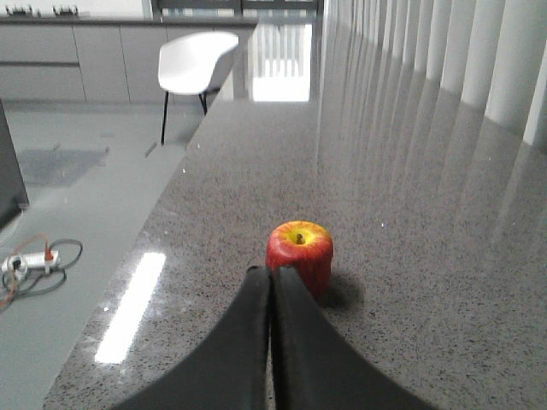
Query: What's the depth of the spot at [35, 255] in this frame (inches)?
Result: 73.5 in.
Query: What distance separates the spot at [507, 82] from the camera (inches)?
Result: 35.7 in.
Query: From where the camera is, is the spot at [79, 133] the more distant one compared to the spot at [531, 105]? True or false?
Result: True.
